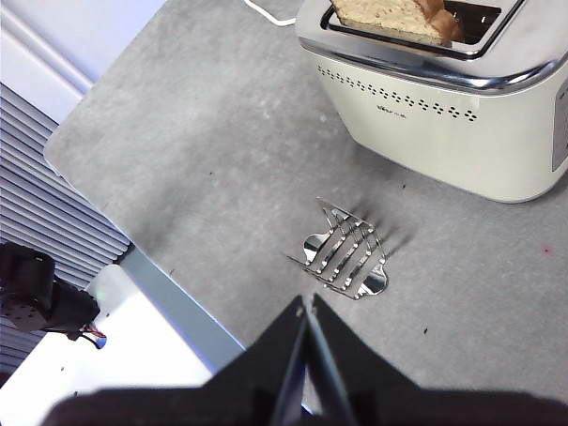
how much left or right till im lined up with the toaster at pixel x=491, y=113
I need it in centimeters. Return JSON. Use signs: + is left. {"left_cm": -13}
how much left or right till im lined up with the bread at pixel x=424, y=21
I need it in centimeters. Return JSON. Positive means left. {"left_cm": -8}
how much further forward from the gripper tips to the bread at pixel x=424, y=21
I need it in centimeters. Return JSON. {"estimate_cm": 24}
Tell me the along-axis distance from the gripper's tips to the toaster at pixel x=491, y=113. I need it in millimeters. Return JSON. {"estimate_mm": 209}
